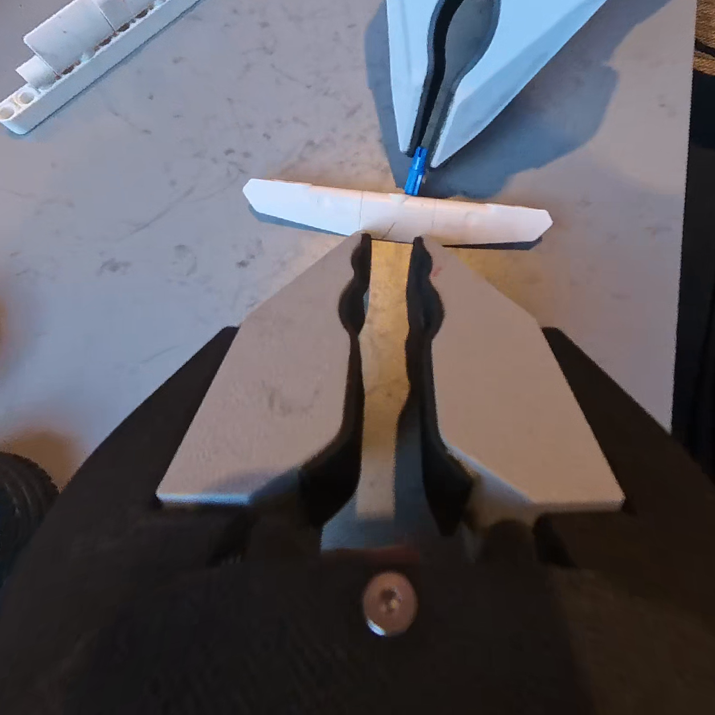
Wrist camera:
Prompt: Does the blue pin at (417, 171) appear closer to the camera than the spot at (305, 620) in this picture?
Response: no

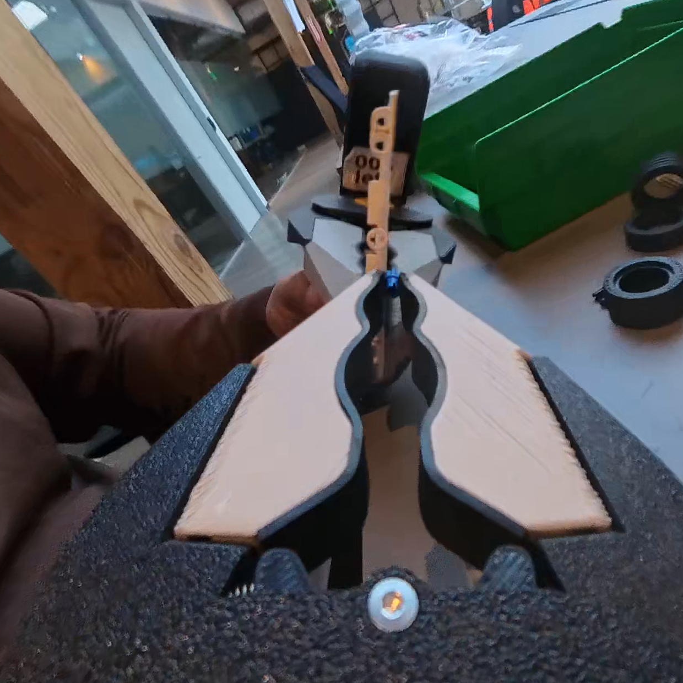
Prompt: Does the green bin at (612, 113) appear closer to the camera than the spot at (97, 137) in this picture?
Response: yes

